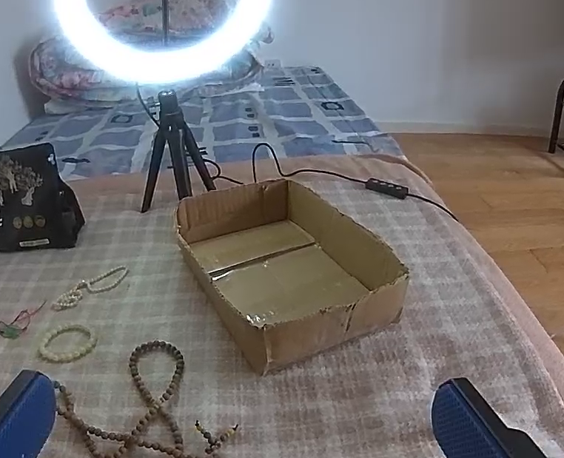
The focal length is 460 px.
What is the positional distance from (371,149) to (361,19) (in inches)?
42.53

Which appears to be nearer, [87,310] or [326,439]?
[326,439]

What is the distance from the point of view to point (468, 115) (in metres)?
2.005

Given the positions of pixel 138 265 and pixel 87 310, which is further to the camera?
pixel 138 265

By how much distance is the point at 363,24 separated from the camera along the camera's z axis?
1.763 metres

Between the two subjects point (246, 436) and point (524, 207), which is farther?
point (524, 207)

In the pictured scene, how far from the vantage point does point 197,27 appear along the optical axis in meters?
1.220

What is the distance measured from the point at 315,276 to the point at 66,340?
0.941ft

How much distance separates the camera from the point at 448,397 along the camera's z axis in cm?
10.0

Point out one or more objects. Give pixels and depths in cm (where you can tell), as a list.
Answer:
- open cardboard box (289, 264): 54.5 cm
- long brown bead necklace (155, 431)

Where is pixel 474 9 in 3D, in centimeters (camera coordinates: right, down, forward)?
(87.7, -97.9, 174.3)

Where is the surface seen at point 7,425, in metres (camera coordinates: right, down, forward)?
(-0.057, 0.042, 0.077)

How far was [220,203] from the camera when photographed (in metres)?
0.592

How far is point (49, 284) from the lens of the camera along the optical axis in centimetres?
51.6

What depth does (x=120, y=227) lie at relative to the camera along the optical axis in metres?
0.639

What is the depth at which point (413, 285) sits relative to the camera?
1.680 ft

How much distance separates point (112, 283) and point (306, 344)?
0.258 metres

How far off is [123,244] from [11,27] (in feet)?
3.389
